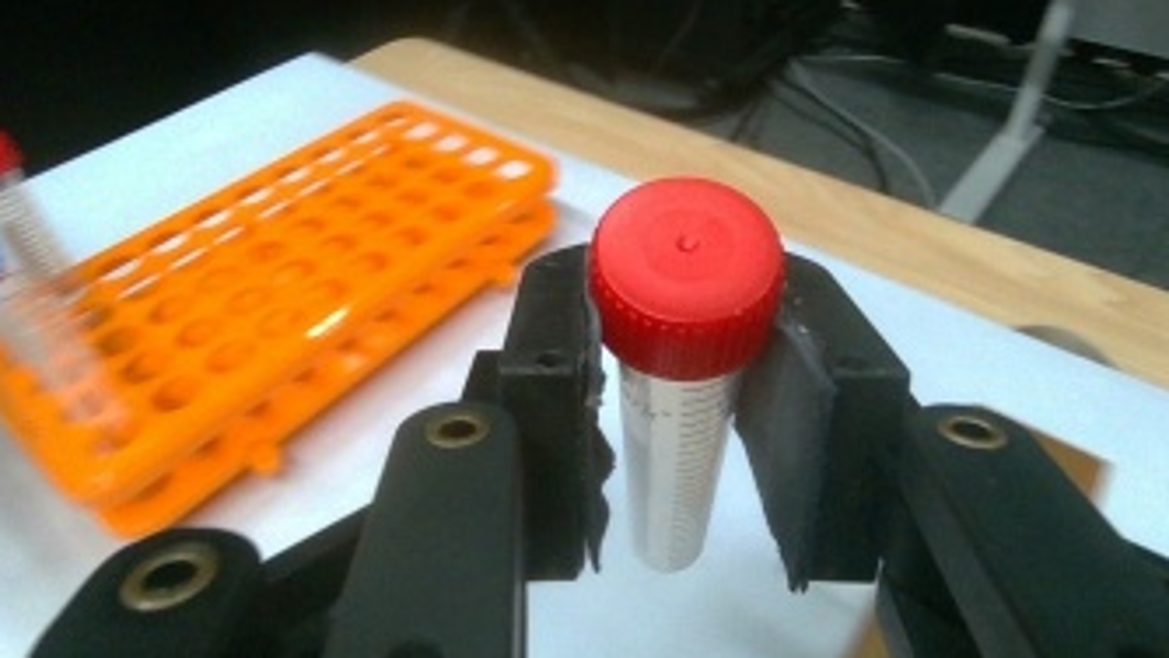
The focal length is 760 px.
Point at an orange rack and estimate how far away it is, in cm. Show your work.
Pixel: (253, 302)
Edges: (22, 447), (550, 172)
Span in pixels = sqrt((550 - 22)**2 + (447 - 172)**2) = 595 px
True span ~ 23.6 cm
Depth = focal length * true span / span in pixels = 760 * 23.6 / 595 = 30.1 cm
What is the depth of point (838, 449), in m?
0.072
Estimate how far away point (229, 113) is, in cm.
52.8
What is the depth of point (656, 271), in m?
0.068
